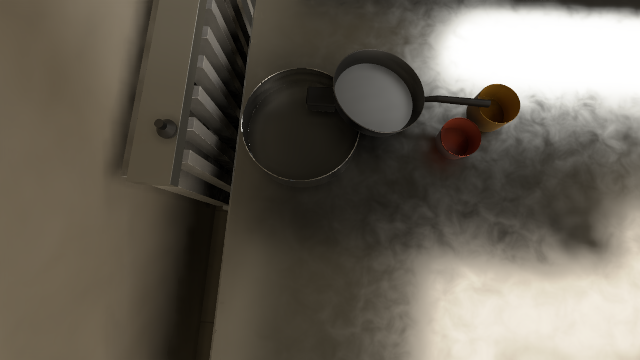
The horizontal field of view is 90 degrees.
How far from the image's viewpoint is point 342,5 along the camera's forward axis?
3.476 ft

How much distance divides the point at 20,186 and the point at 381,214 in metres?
0.842

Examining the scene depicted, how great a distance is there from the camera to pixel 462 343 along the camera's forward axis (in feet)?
2.865

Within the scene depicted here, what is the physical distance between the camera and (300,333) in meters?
0.882

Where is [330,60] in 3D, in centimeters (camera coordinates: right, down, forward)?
(3.3, -37.9, 102.5)

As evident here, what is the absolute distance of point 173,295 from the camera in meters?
1.393

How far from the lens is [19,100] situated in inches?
25.46

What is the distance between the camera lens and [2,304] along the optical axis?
2.107 ft

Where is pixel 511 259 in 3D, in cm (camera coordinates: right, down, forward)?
(53.9, 22.4, 91.1)

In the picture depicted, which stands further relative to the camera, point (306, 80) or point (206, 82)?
point (206, 82)

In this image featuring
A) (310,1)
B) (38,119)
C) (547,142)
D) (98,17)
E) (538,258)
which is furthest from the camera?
(310,1)

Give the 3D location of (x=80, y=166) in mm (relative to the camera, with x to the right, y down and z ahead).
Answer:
(-606, -34, 818)

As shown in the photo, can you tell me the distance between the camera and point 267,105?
0.997 m

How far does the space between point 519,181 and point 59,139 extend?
1210 millimetres

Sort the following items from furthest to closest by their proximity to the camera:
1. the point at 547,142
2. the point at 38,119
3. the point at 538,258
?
the point at 547,142 → the point at 538,258 → the point at 38,119

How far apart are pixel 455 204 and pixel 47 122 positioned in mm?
1039

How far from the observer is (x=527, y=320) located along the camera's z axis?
0.882 metres

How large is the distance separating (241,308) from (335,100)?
0.623 meters

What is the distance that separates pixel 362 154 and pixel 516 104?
457 millimetres

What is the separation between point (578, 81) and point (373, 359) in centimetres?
103.5

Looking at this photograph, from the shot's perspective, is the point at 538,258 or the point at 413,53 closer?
the point at 538,258

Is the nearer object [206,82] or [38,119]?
[38,119]

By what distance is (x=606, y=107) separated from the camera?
988mm
